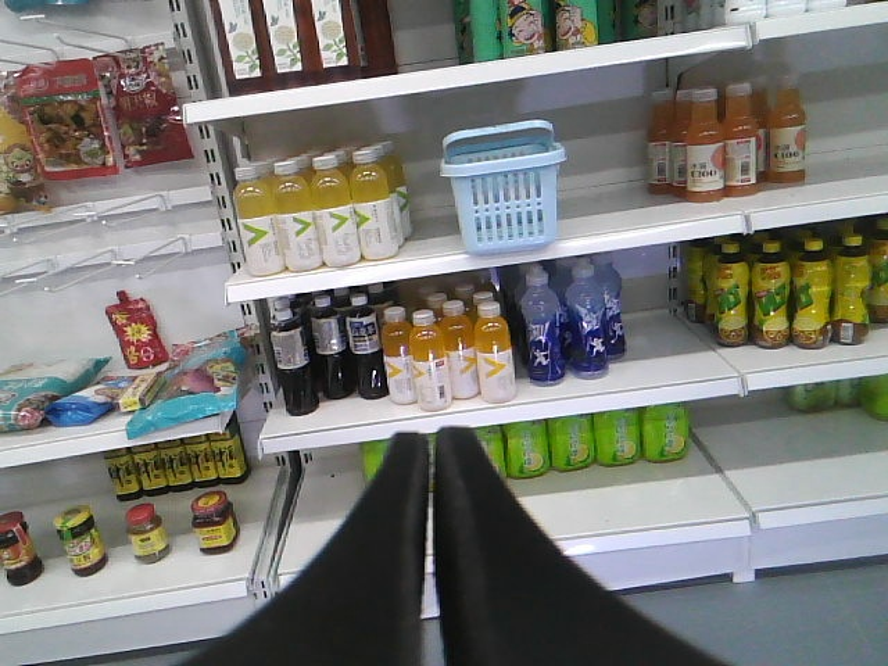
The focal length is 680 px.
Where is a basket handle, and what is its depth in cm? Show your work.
Pixel: (482, 135)
Endpoints: (442, 140), (553, 133)
Size in pixels = √((553 - 442)² + (140 - 133)²) = 111 px
True size ≈ 16.3 cm
Distance from the camera = focal length · true size / size in pixels = 680 · 16.3 / 111 = 99.9 cm
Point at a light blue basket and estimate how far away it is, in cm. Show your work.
Pixel: (501, 167)
Endpoints: (498, 125), (515, 250)
Size in pixels = √((515 - 498)² + (250 - 125)²) = 126 px
True size ≈ 18.7 cm
Distance from the camera = focal length · true size / size in pixels = 680 · 18.7 / 126 = 100.9 cm
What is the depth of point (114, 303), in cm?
151.8
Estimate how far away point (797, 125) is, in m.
1.29
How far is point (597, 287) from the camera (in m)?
1.19
